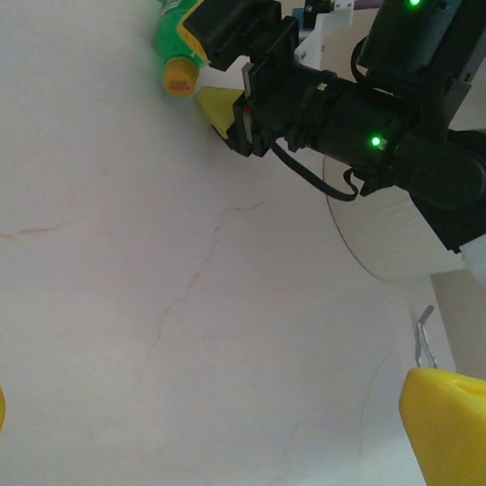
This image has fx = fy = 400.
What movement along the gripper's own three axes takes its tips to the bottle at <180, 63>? 2 centimetres to the left, then 6 centimetres up, then 32 centimetres forward
